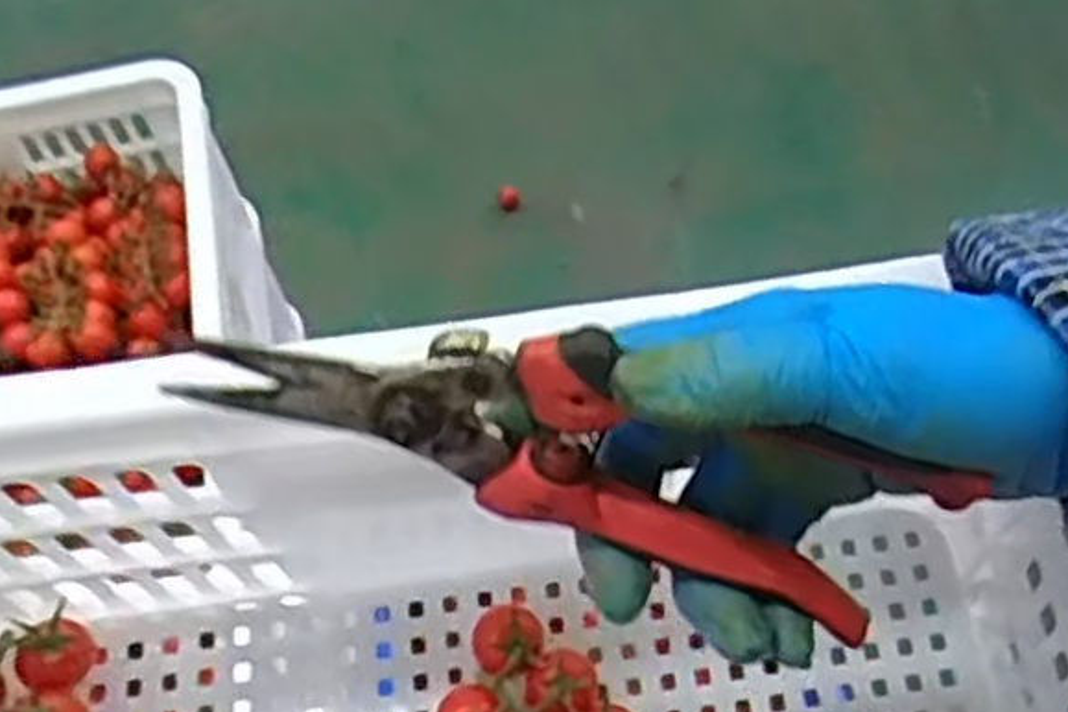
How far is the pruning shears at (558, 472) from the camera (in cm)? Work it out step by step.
Opposite edges: (182, 346), (857, 602)
True size parallel to the image plane ~ 16.9 cm
Size in pixels = sqrt((857 - 182)**2 + (602 - 346)**2) = 722 px
Focal length ~ 1310 px
Distance = focal length * true size / size in pixels = 1310 * 16.9 / 722 = 30.7 cm
